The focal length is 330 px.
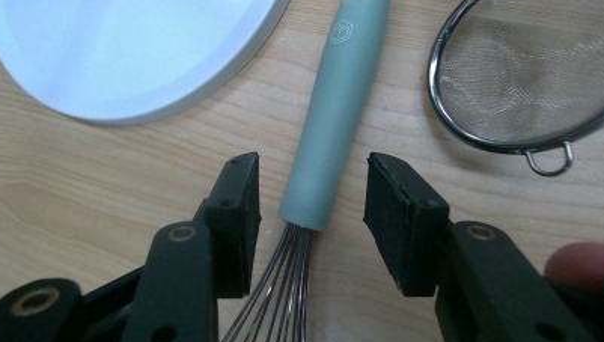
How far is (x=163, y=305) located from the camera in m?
0.051

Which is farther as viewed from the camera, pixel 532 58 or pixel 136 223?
pixel 136 223

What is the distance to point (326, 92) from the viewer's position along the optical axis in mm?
139

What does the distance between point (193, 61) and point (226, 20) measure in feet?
0.086

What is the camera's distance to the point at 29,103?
201 mm

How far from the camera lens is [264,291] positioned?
0.519ft

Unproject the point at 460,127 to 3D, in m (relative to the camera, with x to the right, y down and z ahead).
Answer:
(0.064, -0.018, 0.134)

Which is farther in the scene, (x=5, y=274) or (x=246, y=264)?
(x=5, y=274)

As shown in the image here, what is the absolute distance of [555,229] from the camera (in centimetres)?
13.7

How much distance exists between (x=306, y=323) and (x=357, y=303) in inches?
1.03

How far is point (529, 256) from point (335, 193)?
0.085m

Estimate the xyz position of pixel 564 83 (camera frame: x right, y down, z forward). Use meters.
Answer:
(0.110, -0.037, 0.139)

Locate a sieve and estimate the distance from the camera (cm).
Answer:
(524, 71), 14.2 cm

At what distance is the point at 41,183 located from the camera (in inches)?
7.67

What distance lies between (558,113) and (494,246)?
107mm

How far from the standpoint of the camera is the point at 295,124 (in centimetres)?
16.3

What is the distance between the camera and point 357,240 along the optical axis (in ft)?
0.502

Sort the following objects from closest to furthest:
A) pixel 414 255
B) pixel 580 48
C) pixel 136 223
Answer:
pixel 414 255, pixel 580 48, pixel 136 223

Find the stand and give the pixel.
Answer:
(125, 48)
